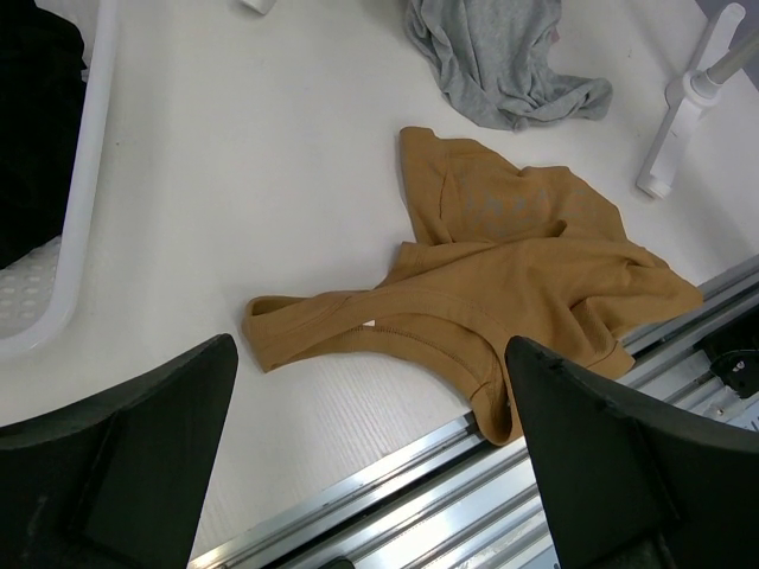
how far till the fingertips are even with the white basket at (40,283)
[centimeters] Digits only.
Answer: 14.8
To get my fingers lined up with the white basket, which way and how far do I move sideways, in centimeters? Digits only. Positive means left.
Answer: +26.2
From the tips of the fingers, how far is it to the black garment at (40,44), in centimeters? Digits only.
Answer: 38.6
